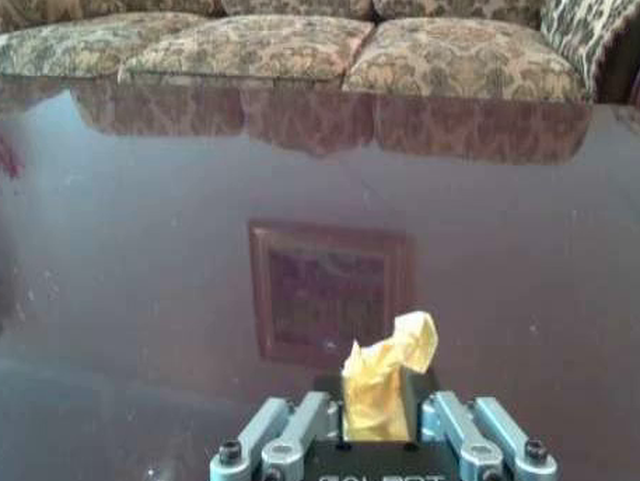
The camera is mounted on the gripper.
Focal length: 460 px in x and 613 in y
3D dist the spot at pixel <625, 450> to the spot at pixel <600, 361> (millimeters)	50
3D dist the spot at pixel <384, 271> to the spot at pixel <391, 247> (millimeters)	28
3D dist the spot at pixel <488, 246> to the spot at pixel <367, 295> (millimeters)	105
